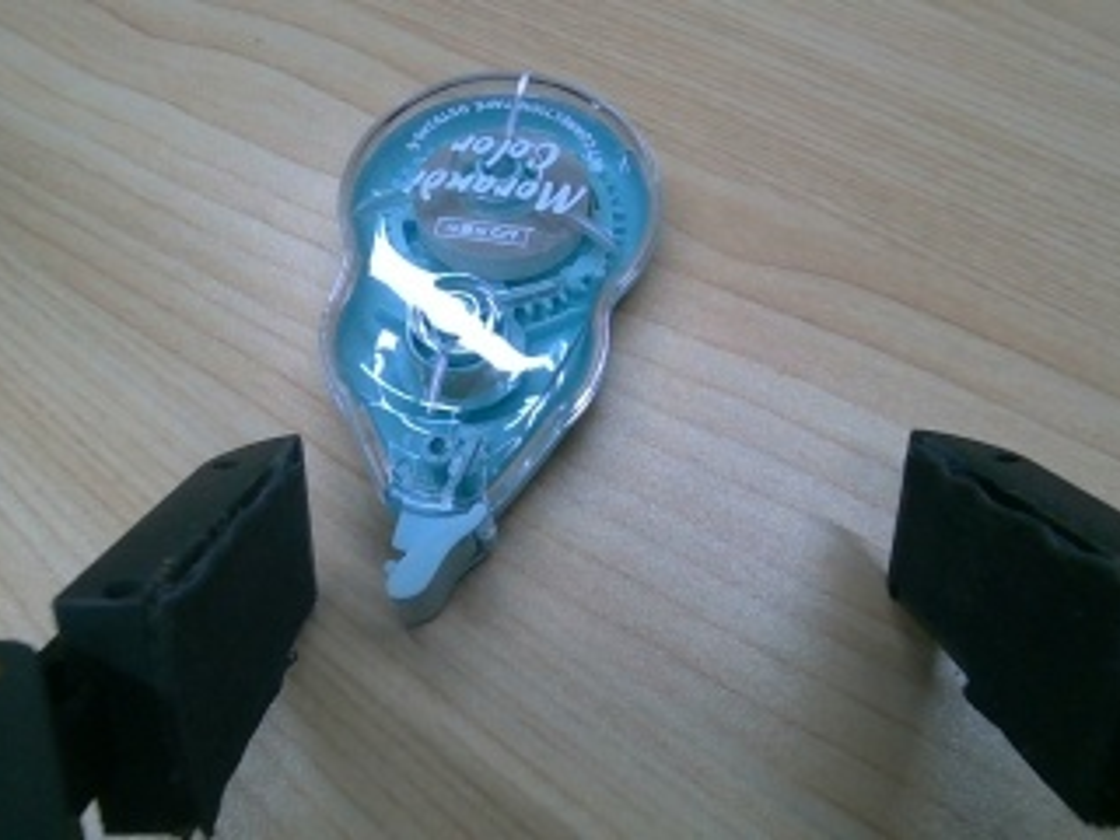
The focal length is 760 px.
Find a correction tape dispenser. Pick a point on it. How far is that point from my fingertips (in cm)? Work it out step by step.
Where the fingertips would meet: pixel (594, 463), depth ~ 11.2 cm
Correction tape dispenser: pixel (502, 183), depth ~ 11.8 cm
Ahead = object depth - fingertip depth = 11.8 - 11.2 = 0.6 cm
Right of the fingertips ~ -1.4 cm
Down from the fingertips ~ -4.3 cm
Total distance = sqrt(ahead**2 + right**2 + down**2) = sqrt(0.6**2 + (-1.4)**2 + (-4.3)**2) = 4.6 cm
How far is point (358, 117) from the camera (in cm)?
15.0
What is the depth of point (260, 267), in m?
0.131
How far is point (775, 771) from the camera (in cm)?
9.2
